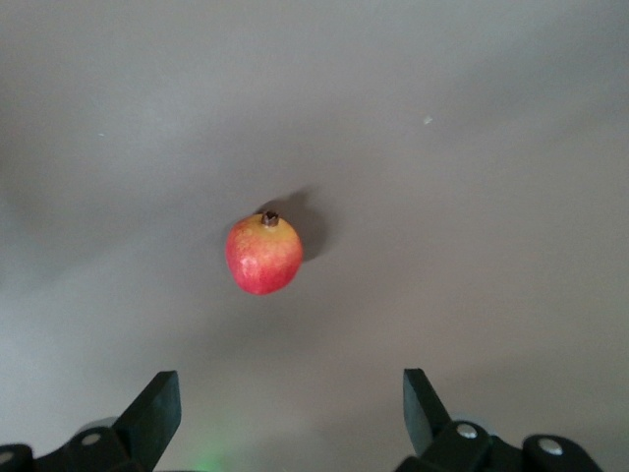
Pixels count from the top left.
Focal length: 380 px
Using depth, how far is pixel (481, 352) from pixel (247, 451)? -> around 39.1 cm
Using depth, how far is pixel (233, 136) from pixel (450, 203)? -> around 22.3 cm
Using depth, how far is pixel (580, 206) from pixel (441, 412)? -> around 34.9 cm
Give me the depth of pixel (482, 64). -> around 31.9 cm
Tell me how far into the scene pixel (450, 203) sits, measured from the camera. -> around 37.9 cm
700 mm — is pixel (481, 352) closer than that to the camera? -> yes
